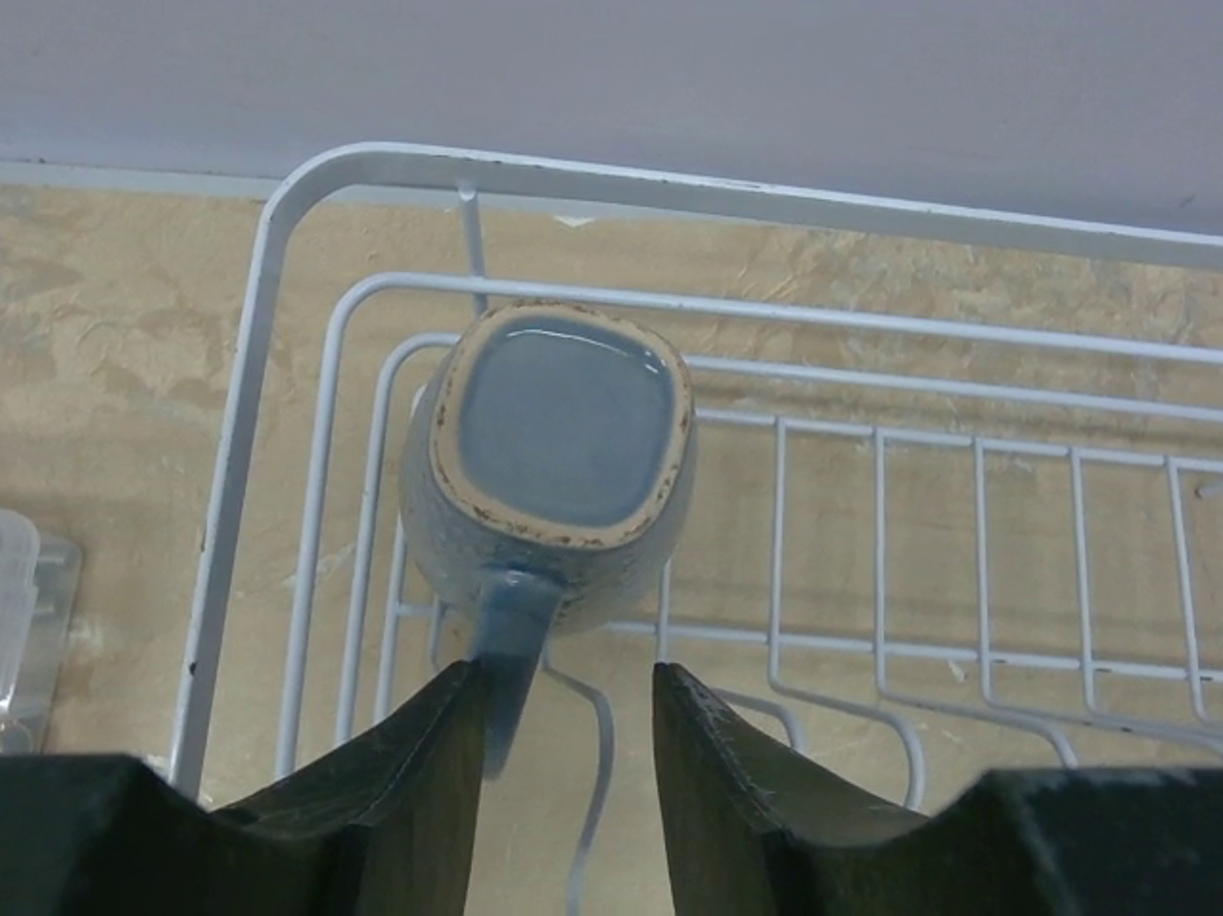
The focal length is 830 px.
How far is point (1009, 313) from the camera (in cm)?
27.6
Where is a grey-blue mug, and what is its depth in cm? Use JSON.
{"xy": [551, 435], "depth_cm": 14.0}
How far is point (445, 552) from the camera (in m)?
0.149
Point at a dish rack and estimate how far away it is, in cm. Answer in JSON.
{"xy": [1218, 460], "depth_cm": 26.9}
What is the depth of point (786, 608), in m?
0.251
